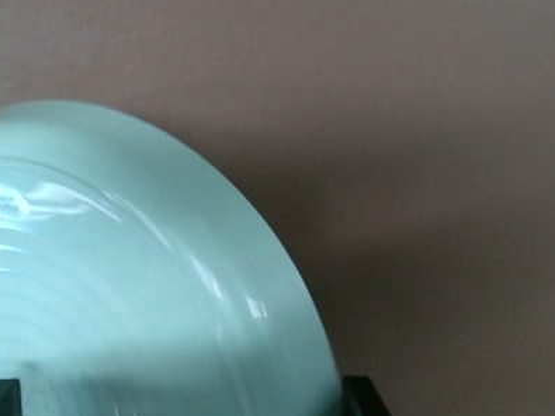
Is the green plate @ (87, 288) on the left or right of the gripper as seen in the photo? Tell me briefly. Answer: left
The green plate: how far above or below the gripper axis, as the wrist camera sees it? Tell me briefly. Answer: About 3.7 centimetres up.
